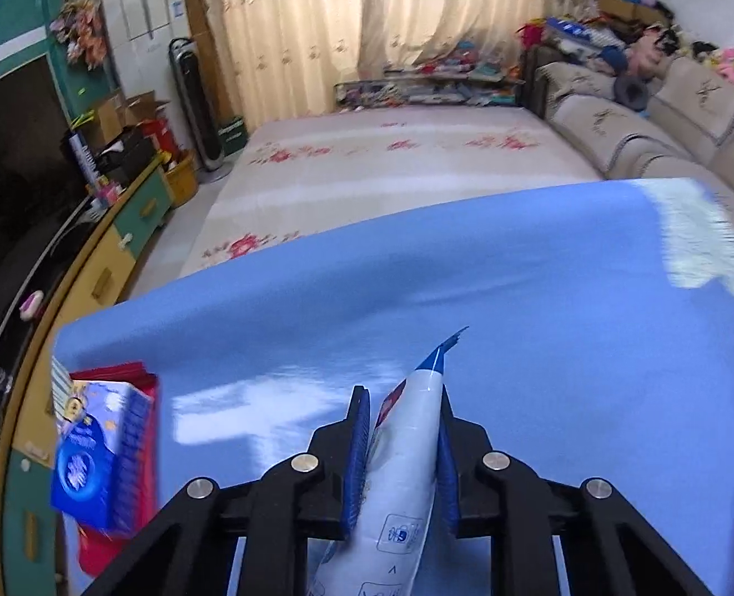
Query: How distant is the spot at pixel (619, 88) from the spot at pixel (476, 551)?
A) 151 cm B) 341 cm C) 227 cm
Result: C
Query: What's the camera depth reading for the spot at pixel (562, 406)?
A) 5 cm B) 22 cm C) 8 cm D) 13 cm
Result: D
Query: Work out which of the spot at pixel (619, 88) and the spot at pixel (342, 291) is closer to the camera.
A) the spot at pixel (342, 291) B) the spot at pixel (619, 88)
Result: A
Query: Which one is more distant from the lens: the spot at pixel (461, 227) or the spot at pixel (497, 489)?
A) the spot at pixel (497, 489) B) the spot at pixel (461, 227)
Result: B
